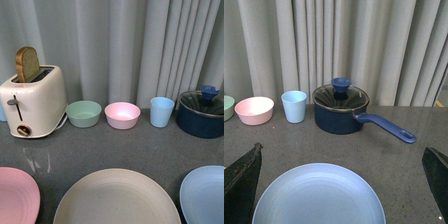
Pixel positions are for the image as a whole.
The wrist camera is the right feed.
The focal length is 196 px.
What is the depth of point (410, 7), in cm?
54.4
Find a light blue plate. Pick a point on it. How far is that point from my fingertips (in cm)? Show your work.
Where the fingertips would meet: at (339, 152), depth ≈ 10.0 cm
Light blue plate: at (319, 196), depth ≈ 38.9 cm
Forward = object depth - fingertip depth = 38.9 - 10.0 = 28.9 cm
Right of the fingertips ≈ -1.9 cm
Down from the fingertips ≈ 15.4 cm
Total distance = √(forward² + right² + down²) = √(28.9² + (-1.9)² + 15.4²) = 32.8 cm
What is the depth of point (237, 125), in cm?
60.5
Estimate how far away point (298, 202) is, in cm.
37.7
